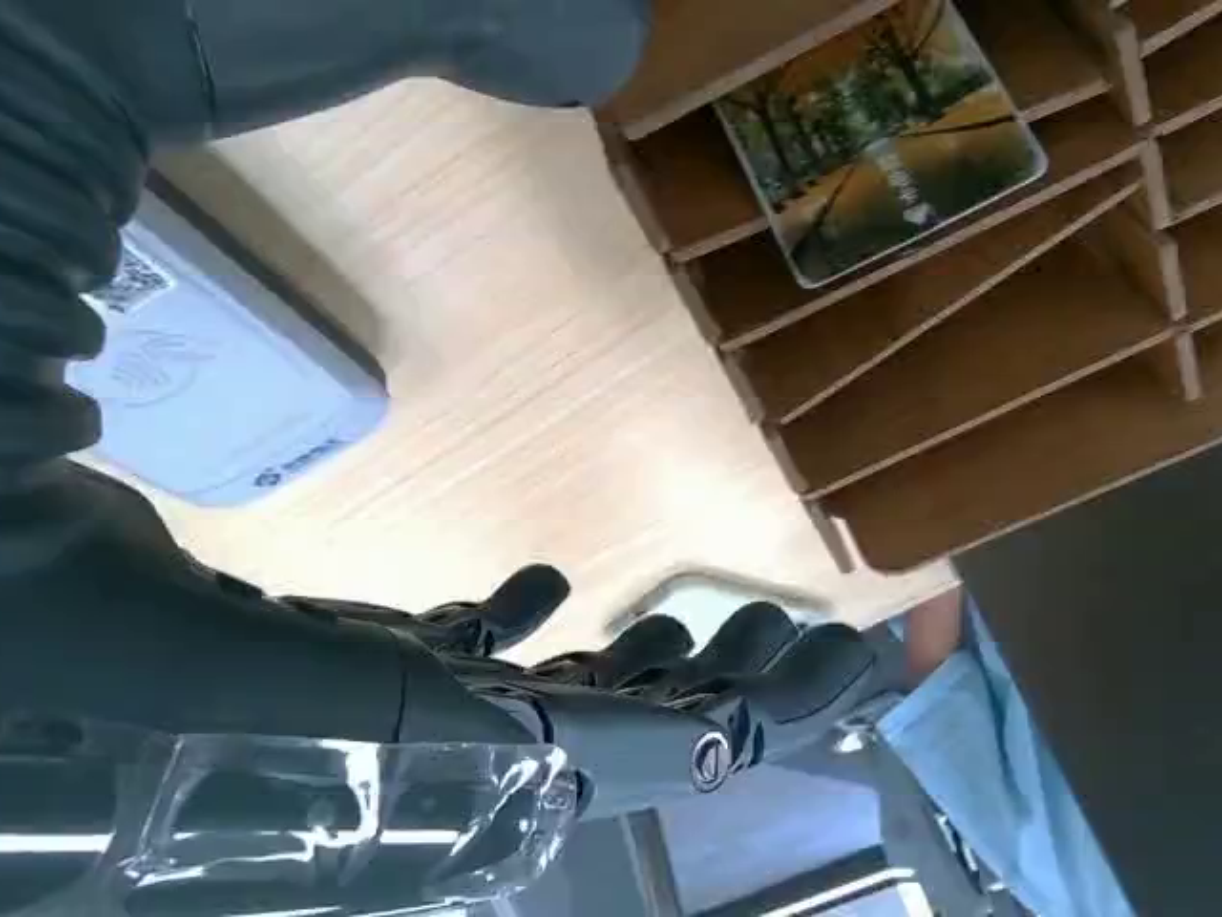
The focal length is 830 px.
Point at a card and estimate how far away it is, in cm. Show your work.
Location: (881, 132)
Endpoints: (762, 199), (996, 75)
Size in pixels = √((996 - 762)² + (199 - 75)²) = 265 px
True size ≈ 5.5 cm
Depth = focal length × true size / size in pixels = 830 × 5.5 / 265 = 17.2 cm
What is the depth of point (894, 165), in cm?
17.7
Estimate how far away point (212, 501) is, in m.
0.309
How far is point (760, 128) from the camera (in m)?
0.183
